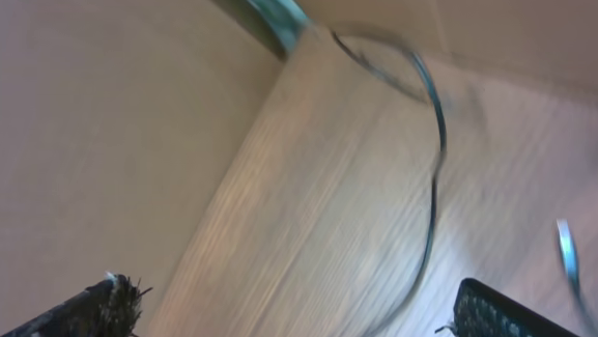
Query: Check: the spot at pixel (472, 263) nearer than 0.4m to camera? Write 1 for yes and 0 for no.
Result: 1
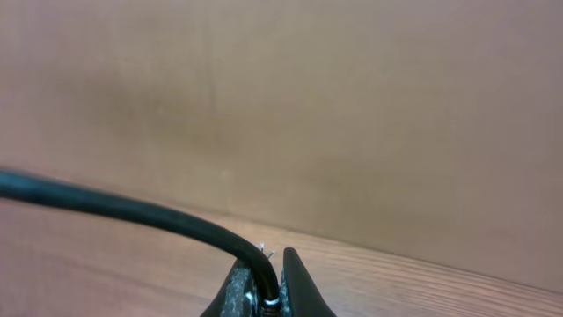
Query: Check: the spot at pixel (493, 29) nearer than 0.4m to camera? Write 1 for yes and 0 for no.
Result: 1
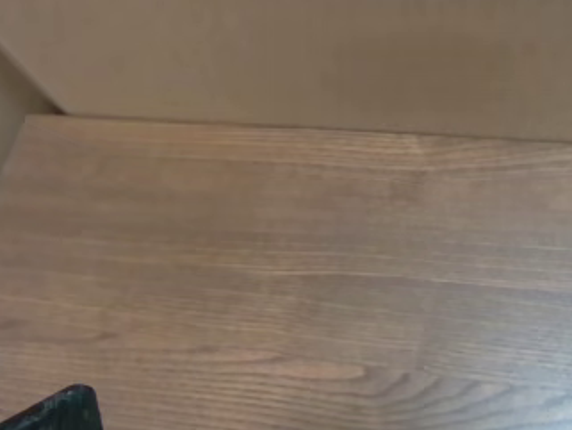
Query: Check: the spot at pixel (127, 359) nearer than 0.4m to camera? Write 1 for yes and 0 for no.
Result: 0
